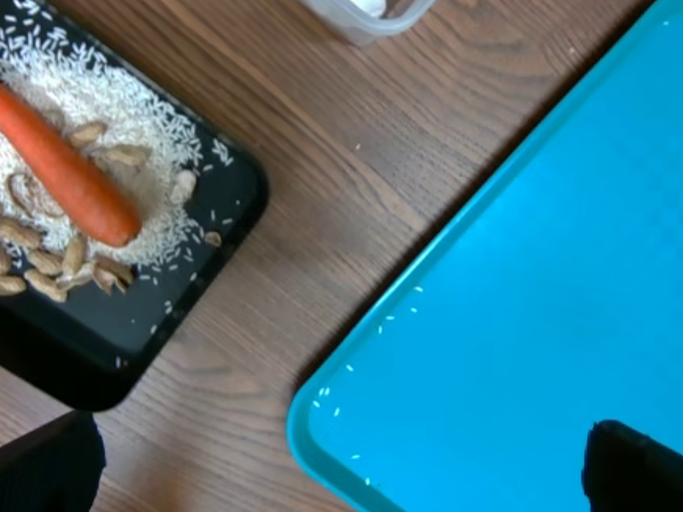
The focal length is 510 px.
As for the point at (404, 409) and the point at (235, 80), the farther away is the point at (404, 409).
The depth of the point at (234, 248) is 322 millimetres.
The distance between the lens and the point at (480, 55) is 314 millimetres.
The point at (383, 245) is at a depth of 334 millimetres.
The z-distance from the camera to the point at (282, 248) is 330 millimetres.
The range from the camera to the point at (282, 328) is 341 millimetres.
